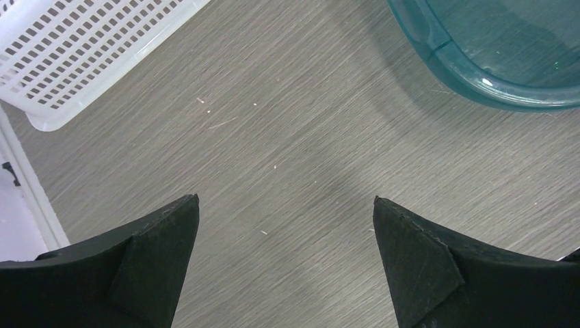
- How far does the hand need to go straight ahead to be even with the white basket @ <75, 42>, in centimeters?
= 22.5
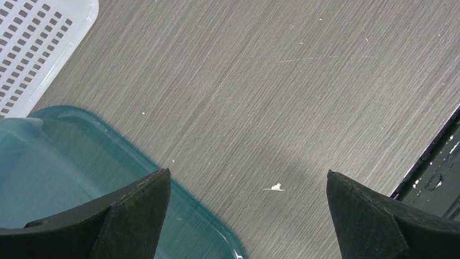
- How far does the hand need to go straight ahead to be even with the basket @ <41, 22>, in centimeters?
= 23.7
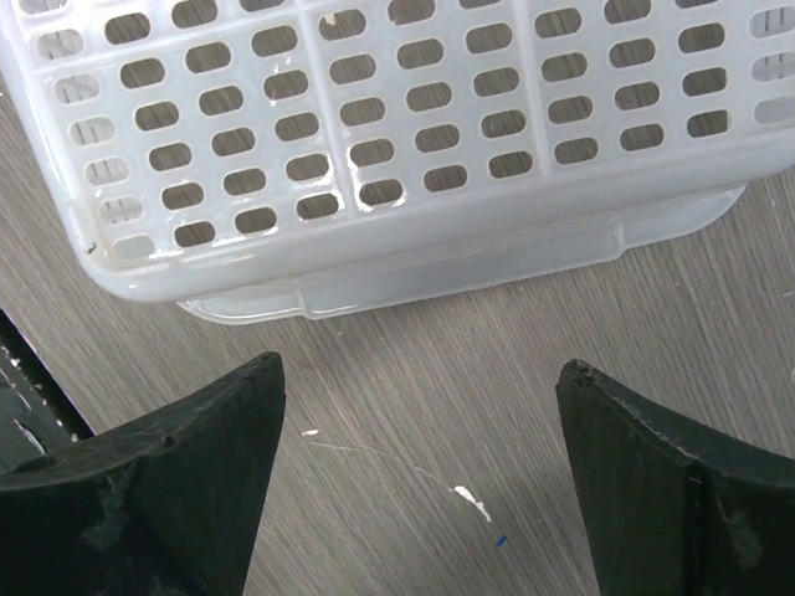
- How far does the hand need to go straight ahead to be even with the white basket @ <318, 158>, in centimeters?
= 2.9
